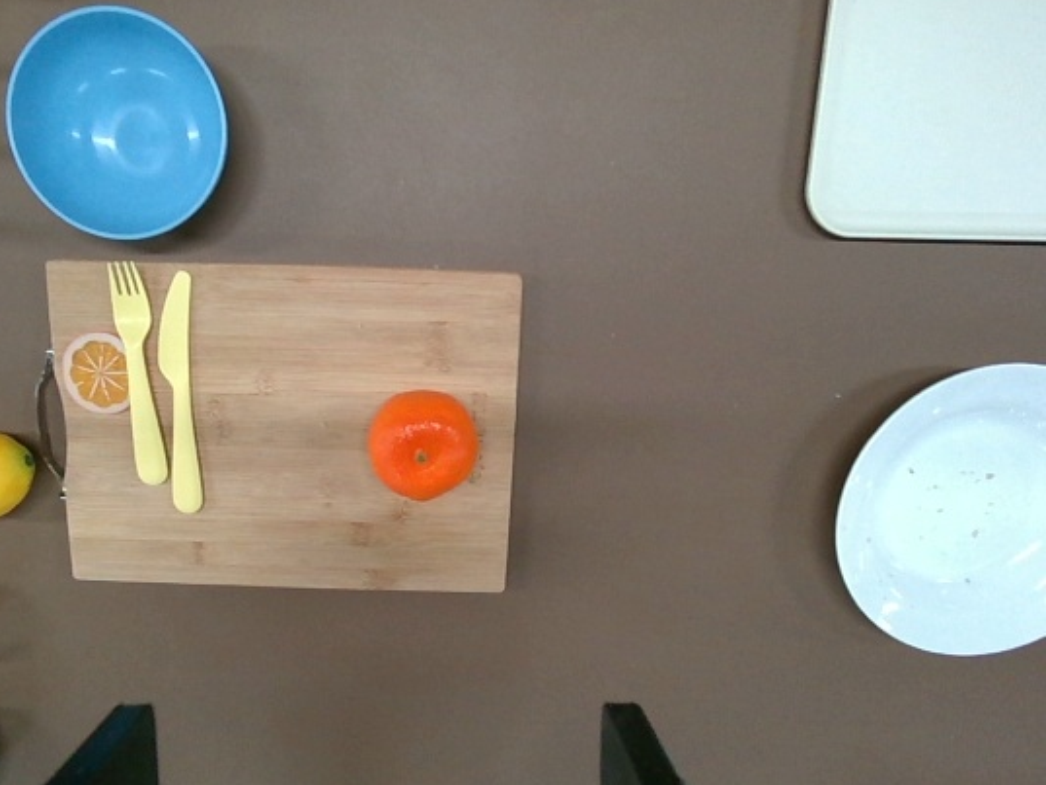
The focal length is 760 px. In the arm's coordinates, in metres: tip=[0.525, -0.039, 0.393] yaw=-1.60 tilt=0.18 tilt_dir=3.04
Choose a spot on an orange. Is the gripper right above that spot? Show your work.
Orange: pixel (419, 437)
Where the gripper would land: (419, 380)
Gap right in the image: about 0.001 m
Gap up in the image: about -0.025 m
Image right, in the arm's axes = (cos(yaw), sin(yaw)) = (cos(-1.60), sin(-1.60)) = (-0.029, -1.000)
Image up, in the arm's axes = (-sin(yaw), cos(yaw)) = (1.000, -0.029)
Move = gap right * image right + gap up * image up = 0.001 * (-0.029, -1.000) + (-0.025) * (1.000, -0.029) = (-0.025, 0.000) m
Target = tip + move = (0.525, -0.039) + (-0.025, 0.000) = (0.500, -0.039) m
Distance to move = sqrt((-0.025)^2 + 0.000^2) = 0.025 m
Lined up (within 0.02 m)? 0.025 >= 0.02, so no
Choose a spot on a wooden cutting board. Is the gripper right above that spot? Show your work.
Wooden cutting board: pixel (302, 349)
Where the gripper would land: (419, 380)
Gap right in the image: about -0.081 m
Gap up in the image: about 0.025 m
Image right, in the arm's axes = (cos(yaw), sin(yaw)) = (cos(-1.60), sin(-1.60)) = (-0.029, -1.000)
Image up, in the arm's axes = (-sin(yaw), cos(yaw)) = (1.000, -0.029)
Move = gap right * image right + gap up * image up = -0.081 * (-0.029, -1.000) + 0.025 * (1.000, -0.029) = (0.027, 0.080) m
Target = tip + move = (0.525, -0.039) + (0.027, 0.080) = (0.552, 0.041) m
Distance to move = sqrt(0.027^2 + 0.080^2) = 0.084 m
Lined up (within 0.02 m)? 0.084 >= 0.02, so no
